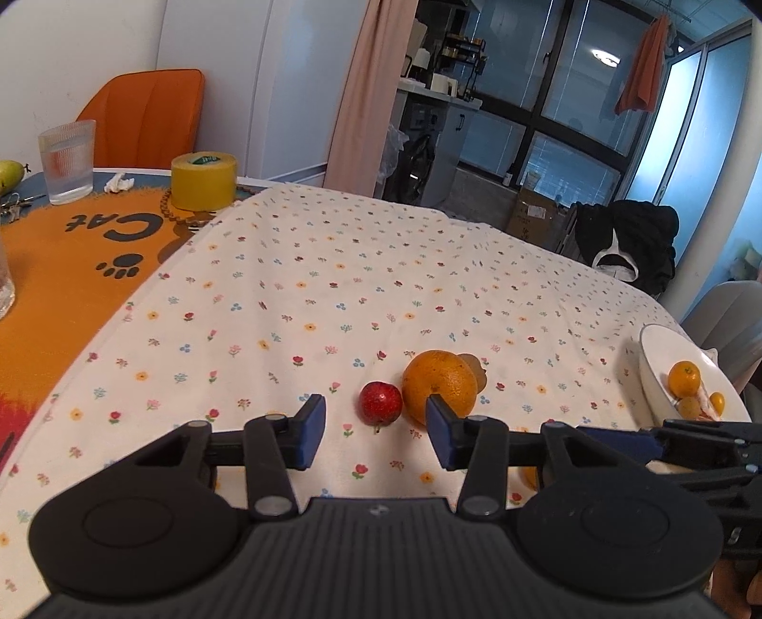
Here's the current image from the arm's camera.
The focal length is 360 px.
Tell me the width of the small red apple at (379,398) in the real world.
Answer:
2.3 centimeters.
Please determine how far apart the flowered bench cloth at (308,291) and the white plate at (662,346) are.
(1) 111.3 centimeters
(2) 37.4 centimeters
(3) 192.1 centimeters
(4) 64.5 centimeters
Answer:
2
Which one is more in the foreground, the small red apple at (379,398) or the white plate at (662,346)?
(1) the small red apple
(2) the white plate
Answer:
1
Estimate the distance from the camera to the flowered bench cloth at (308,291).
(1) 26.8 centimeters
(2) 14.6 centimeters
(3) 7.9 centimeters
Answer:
1
